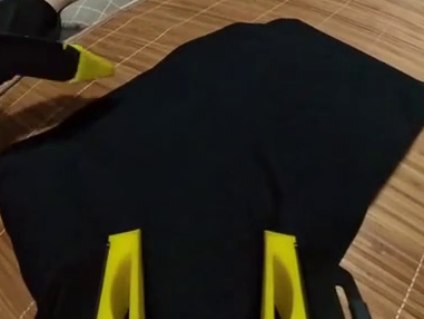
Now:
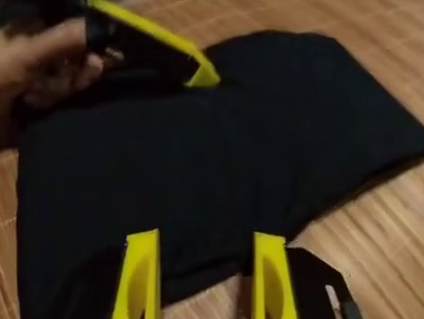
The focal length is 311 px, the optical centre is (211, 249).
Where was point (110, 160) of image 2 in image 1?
[124, 204]
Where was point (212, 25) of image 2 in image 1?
[164, 38]
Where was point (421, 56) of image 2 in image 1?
[369, 13]
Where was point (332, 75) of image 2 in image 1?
[308, 52]
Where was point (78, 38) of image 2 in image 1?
moved
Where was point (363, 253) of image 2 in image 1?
[415, 216]
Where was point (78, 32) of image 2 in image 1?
moved
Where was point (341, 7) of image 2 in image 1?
out of view
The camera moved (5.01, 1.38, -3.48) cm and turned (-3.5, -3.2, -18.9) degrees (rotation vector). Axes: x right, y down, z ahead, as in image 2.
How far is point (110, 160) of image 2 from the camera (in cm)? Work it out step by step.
Same point in image 1: (124, 204)
Lens distortion: too large to triangulate
Depth ≈ 24.4 cm
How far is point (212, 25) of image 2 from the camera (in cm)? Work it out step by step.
Same point in image 1: (164, 38)
Lens distortion: too large to triangulate
Depth ≈ 36.6 cm
